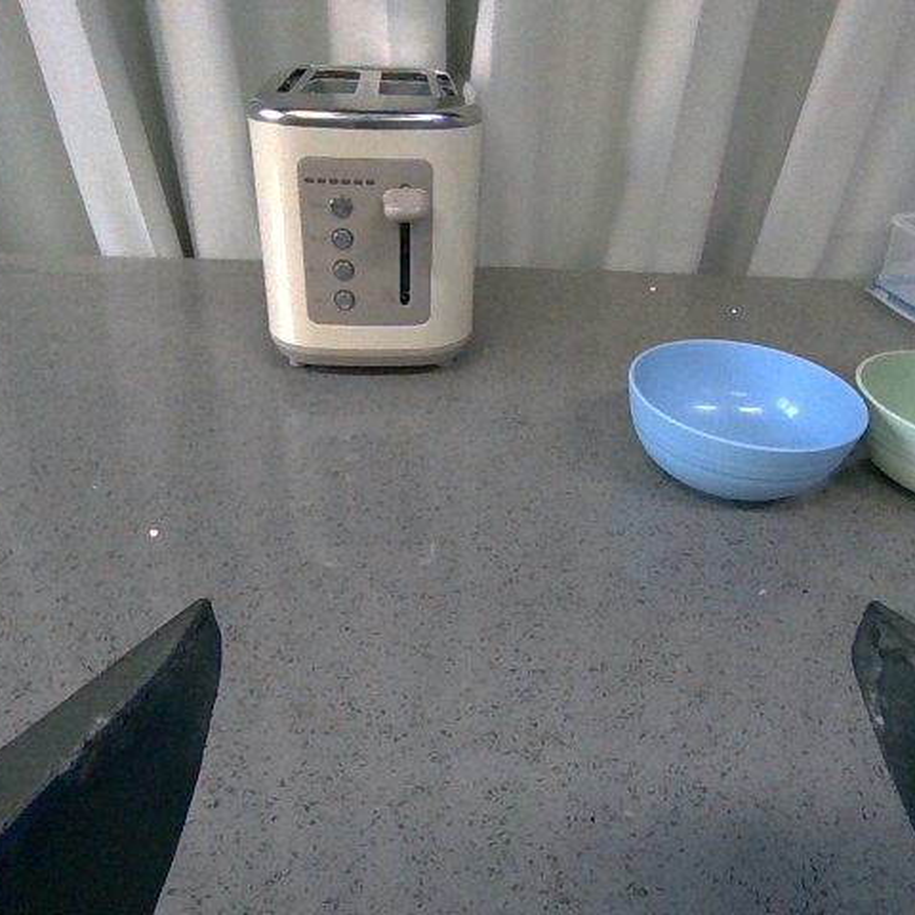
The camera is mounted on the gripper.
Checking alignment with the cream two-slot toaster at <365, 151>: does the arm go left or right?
left
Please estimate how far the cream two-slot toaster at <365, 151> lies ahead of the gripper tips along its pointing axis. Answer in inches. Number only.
16.5
